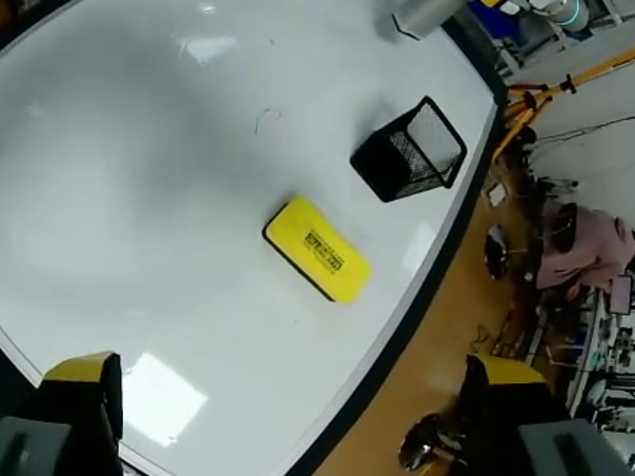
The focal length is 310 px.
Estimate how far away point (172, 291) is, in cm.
25.1
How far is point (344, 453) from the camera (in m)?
1.109
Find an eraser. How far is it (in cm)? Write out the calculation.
Pixel: (318, 251)
Opposite edges: (277, 210), (361, 290)
Span in pixels = √((361 - 277)² + (290 - 210)²) = 116 px
Physical span ≈ 11.4 cm
Distance = focal length × physical span / span in pixels = 310 × 11.4 / 116 = 30.5 cm
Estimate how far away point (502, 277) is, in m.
1.705
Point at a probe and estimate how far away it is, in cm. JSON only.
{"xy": [439, 7], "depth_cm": 28.2}
